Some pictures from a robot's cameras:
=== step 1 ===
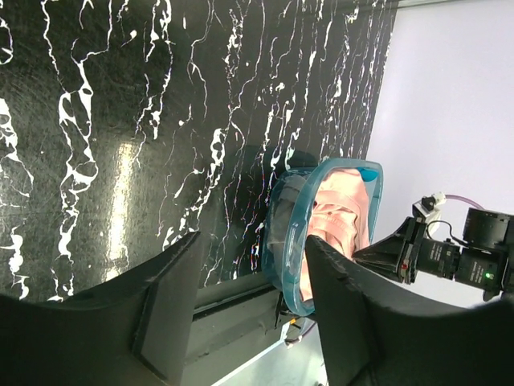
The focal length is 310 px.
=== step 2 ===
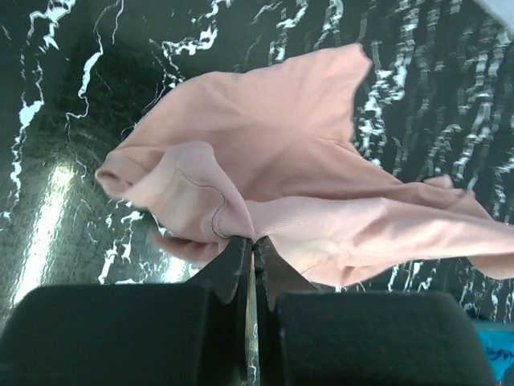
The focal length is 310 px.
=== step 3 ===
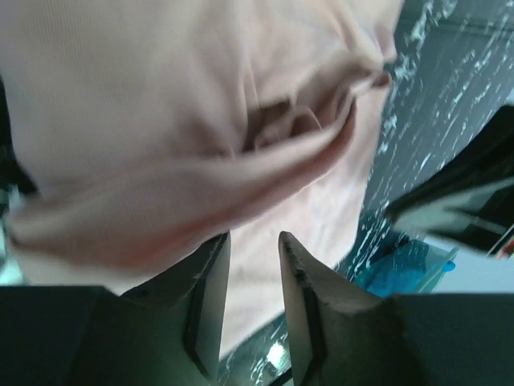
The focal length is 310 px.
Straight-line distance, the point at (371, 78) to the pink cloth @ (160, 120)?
0.145 m
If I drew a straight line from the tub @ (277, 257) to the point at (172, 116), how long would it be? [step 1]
0.253 m
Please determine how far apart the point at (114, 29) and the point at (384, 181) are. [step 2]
0.379 m
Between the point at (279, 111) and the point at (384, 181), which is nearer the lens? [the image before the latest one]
the point at (279, 111)
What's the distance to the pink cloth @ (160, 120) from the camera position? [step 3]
0.121 m
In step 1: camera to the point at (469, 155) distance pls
0.751 m
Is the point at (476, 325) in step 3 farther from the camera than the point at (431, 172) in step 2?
no
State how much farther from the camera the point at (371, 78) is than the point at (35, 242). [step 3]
0.095 m
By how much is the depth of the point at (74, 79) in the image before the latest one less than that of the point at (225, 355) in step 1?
0.178 m
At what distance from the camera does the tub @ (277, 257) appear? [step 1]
0.462 m
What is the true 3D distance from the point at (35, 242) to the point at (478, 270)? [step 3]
0.937 m
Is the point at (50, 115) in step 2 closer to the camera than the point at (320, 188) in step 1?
yes
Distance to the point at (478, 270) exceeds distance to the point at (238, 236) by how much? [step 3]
0.596 m
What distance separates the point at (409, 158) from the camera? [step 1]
0.824 m
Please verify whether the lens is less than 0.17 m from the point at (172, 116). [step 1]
no
